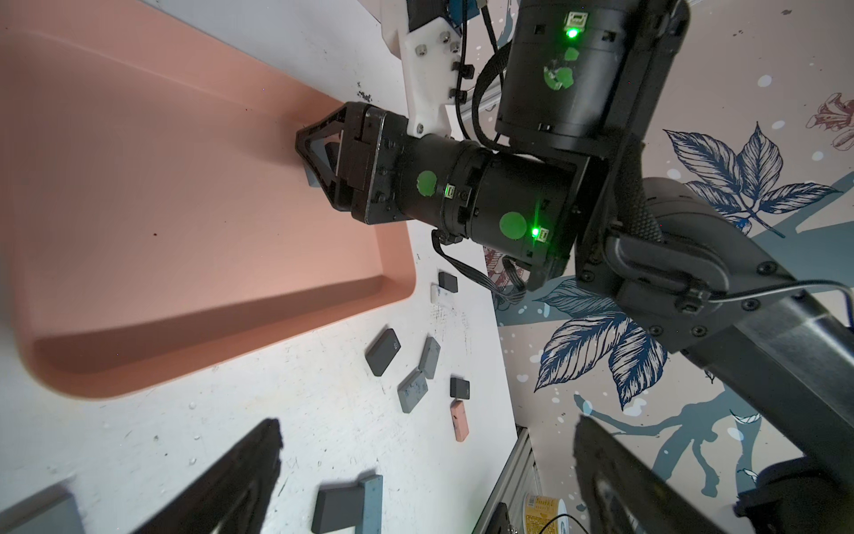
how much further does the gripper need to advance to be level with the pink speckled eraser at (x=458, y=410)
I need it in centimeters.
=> 23.1 cm
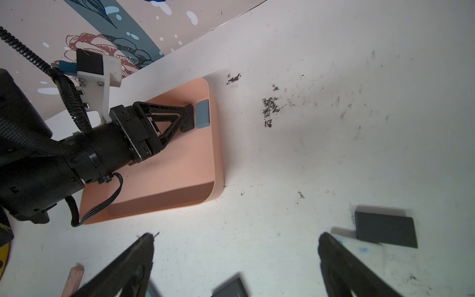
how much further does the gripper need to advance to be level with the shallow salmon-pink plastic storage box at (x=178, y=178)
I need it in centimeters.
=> 16.3 cm
